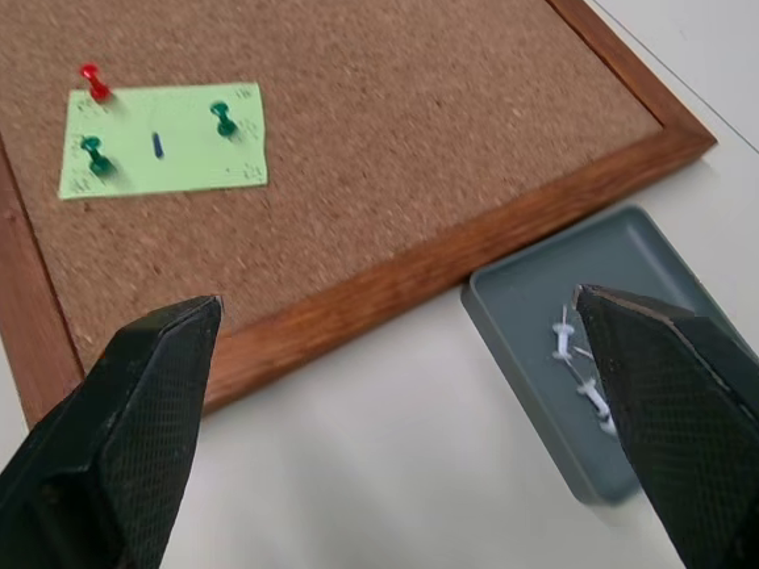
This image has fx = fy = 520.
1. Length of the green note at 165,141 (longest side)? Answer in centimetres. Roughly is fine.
Maybe 8 centimetres.
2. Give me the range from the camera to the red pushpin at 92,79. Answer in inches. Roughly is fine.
I'd say 8 inches.
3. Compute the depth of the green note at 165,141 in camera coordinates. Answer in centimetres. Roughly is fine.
Roughly 20 centimetres.
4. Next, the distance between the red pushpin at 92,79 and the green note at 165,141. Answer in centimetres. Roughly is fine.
Roughly 3 centimetres in a straight line.
